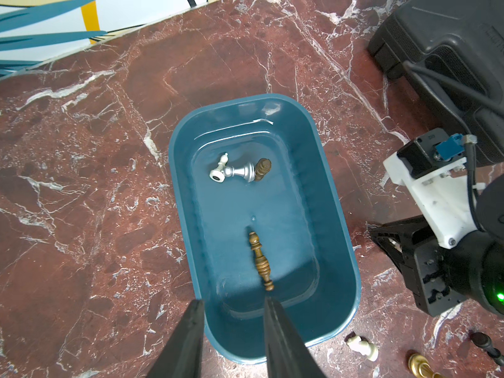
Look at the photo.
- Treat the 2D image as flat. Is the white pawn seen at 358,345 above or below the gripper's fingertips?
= Below
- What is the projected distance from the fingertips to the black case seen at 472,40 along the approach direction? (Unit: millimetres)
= 264
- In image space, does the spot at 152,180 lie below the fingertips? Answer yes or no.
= No
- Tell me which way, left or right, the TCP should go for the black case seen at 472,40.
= right
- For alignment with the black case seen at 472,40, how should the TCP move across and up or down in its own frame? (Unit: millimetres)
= right: 311, up: 124
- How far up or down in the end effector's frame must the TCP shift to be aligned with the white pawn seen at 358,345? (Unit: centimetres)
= down: 19.5
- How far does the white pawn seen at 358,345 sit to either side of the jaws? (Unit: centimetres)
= right: 15.6
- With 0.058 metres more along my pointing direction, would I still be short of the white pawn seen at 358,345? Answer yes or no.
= Yes
